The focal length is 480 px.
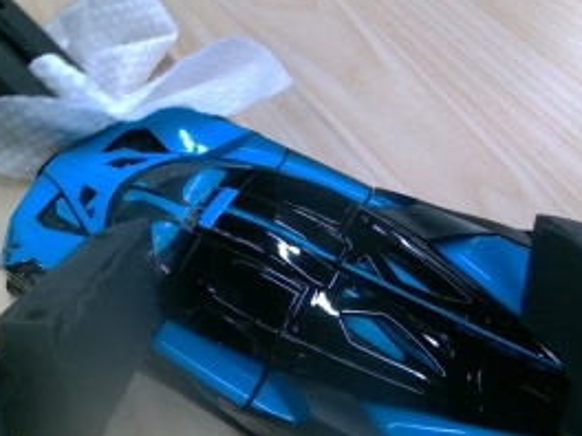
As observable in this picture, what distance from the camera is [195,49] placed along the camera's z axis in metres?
0.20

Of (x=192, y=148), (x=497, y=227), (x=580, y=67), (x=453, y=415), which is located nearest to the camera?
(x=453, y=415)

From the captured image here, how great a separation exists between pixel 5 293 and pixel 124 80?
0.262 ft

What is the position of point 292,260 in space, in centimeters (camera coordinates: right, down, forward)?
(0.0, 0.9, 9.7)

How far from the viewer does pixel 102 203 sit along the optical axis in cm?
12.1

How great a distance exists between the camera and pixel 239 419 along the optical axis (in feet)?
0.33

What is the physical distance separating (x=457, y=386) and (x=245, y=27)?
16.9 cm

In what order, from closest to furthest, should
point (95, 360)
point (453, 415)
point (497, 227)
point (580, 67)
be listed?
point (95, 360) → point (453, 415) → point (497, 227) → point (580, 67)

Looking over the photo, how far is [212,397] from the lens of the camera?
100mm

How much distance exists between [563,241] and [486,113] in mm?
107

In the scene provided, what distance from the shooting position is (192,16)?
21.0 centimetres

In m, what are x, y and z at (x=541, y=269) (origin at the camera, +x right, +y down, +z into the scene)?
(0.044, 0.009, 0.083)

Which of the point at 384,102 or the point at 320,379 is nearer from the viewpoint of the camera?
the point at 320,379

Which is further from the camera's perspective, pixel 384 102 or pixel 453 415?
pixel 384 102

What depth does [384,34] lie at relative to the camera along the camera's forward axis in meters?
0.20

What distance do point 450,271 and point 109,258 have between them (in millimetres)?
70

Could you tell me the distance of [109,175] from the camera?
0.13 m

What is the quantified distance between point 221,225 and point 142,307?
0.03 metres

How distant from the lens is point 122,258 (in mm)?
73

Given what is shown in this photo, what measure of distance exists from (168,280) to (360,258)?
4.0cm

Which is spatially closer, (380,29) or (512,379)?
(512,379)

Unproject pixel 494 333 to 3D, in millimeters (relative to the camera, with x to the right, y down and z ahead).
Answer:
(40, 23, 93)

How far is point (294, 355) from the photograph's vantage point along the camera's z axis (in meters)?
0.09
